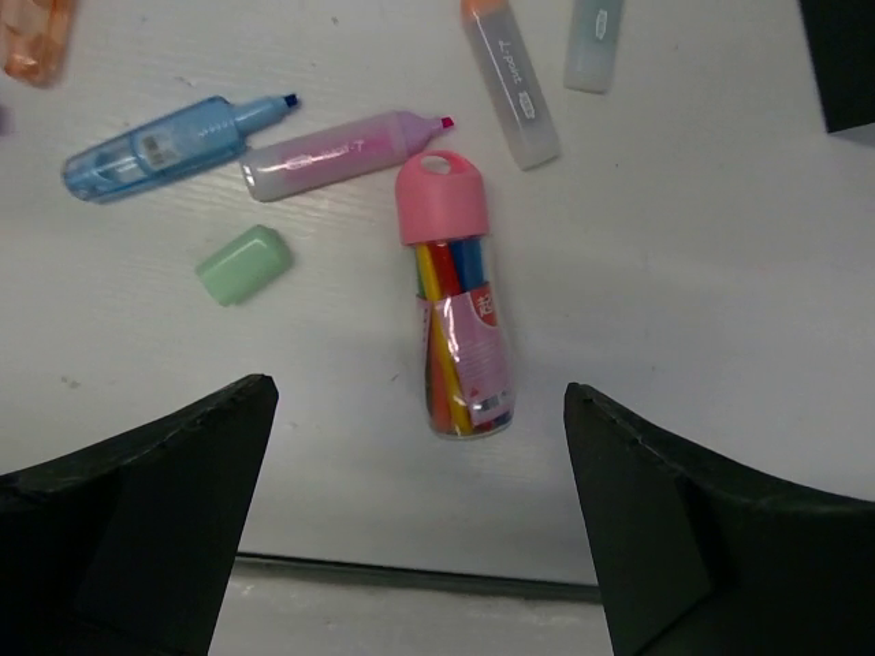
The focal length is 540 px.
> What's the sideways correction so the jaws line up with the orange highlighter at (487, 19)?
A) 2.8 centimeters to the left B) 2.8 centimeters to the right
B) 2.8 centimeters to the right
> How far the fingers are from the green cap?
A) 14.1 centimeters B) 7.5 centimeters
A) 14.1 centimeters
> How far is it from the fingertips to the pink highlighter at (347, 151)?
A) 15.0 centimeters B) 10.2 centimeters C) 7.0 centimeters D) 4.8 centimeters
A) 15.0 centimeters
